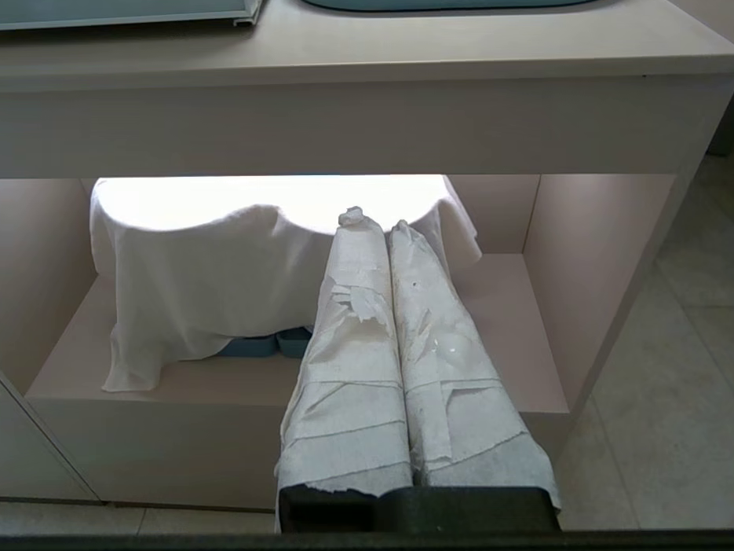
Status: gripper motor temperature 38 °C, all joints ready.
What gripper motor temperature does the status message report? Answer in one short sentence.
The gripper motor temperature is 38 °C.
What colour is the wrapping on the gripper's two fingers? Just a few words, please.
White or off-white.
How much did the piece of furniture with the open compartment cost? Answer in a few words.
Can't tell from the photo.
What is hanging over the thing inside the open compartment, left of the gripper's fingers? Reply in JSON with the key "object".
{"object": "cloth"}
is the camera less than 1000 mm away from the point at column 549, row 123
yep
